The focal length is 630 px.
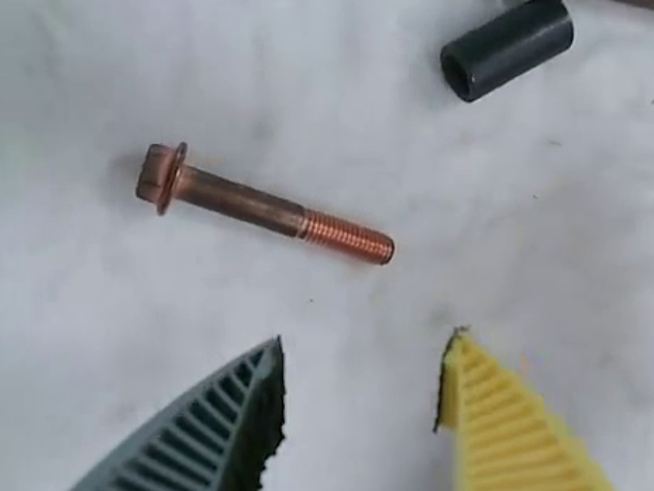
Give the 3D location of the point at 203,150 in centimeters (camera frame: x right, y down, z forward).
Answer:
(-3.6, -2.8, 18.6)

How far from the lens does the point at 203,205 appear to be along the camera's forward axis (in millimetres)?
180

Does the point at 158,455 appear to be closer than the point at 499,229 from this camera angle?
Yes

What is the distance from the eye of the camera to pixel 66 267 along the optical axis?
0.18m

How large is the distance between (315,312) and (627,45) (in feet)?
0.43

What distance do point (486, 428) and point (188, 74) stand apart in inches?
5.15

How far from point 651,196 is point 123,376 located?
0.18m

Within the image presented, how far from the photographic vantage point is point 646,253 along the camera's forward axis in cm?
21.4

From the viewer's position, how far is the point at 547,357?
8.39 inches

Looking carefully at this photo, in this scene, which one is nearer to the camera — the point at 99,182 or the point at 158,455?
the point at 158,455

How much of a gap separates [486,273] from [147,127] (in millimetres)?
115

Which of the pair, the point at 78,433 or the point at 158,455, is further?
the point at 78,433

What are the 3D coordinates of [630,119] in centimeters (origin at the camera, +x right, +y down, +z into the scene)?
(9.9, -4.1, 20.8)

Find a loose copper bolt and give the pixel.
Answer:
(264, 205)

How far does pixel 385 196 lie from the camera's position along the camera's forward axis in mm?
198

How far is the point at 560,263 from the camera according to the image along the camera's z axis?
0.691ft

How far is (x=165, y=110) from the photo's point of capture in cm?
18.3

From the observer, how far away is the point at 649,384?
220 mm
